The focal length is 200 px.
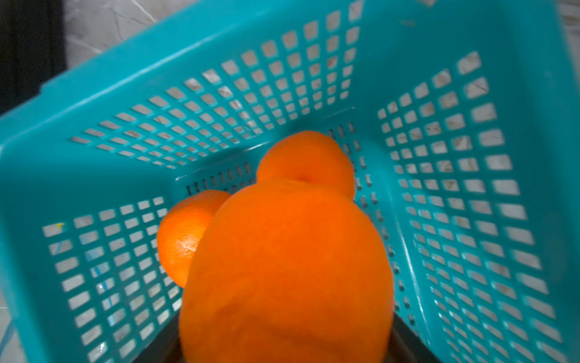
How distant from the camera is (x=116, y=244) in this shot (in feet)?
0.47

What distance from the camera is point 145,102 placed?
10.1cm

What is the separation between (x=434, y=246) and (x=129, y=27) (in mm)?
329

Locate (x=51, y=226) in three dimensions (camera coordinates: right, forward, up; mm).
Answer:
(-133, 115, -24)

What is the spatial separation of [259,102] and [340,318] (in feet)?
0.38

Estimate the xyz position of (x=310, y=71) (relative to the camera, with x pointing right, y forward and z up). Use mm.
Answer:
(15, 122, 61)

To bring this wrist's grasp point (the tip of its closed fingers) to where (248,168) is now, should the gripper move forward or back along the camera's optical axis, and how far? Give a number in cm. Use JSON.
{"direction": "forward", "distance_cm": 9.3}

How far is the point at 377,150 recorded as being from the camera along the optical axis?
0.559 ft

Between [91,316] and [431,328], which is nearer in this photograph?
[91,316]

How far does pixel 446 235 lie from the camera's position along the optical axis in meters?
0.14

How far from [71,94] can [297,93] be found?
114mm

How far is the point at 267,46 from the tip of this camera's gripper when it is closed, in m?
0.11

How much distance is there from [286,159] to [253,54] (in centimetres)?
5.6

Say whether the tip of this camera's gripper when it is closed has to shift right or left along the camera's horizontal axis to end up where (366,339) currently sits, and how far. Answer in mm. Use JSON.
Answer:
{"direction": "right", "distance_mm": 23}

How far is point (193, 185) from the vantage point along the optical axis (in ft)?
0.64

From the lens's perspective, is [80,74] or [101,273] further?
[101,273]

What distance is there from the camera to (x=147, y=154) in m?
0.15

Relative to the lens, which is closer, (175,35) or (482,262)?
(175,35)

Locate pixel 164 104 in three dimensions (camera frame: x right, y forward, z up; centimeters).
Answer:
(-6.6, 11.1, 3.9)

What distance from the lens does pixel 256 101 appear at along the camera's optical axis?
12.9 centimetres

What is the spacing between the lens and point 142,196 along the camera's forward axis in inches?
6.53

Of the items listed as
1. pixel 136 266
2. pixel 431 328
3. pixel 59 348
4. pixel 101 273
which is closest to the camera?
pixel 59 348

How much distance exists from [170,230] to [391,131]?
168 mm

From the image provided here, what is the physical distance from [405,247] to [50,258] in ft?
0.80

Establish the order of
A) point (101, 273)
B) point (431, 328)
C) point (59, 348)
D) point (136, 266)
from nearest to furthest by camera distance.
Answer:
point (59, 348) → point (101, 273) → point (136, 266) → point (431, 328)

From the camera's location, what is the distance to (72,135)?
0.11m

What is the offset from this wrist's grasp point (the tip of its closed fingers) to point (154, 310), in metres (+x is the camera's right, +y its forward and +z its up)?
(-0.101, 0.061, -0.042)
